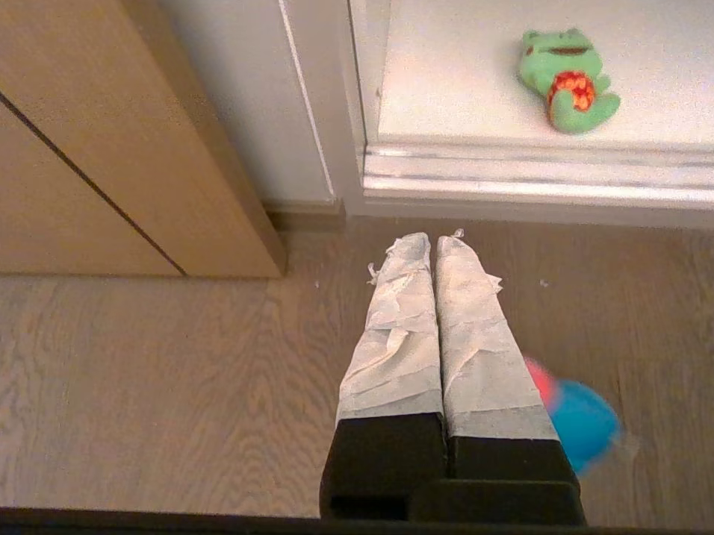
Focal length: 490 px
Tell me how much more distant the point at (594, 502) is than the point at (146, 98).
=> 17.7 centimetres
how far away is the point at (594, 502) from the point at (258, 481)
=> 43.4 centimetres
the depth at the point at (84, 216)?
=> 60.8 centimetres
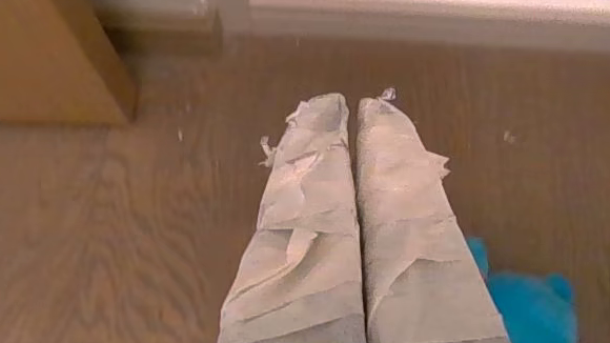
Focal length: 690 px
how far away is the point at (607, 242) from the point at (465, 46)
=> 25.2 centimetres
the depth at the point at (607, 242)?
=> 69.1 centimetres
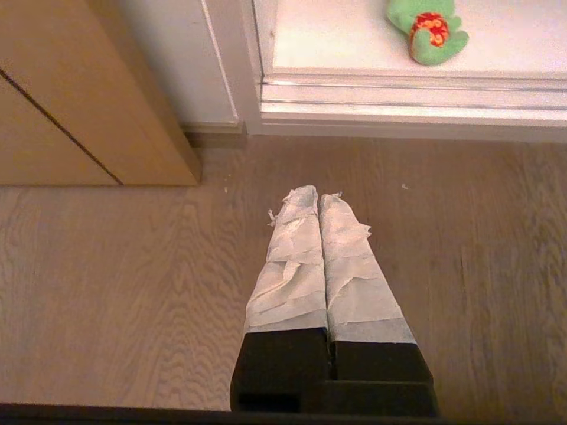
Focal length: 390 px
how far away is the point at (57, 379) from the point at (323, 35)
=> 81.1 centimetres
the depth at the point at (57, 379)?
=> 65.0 centimetres
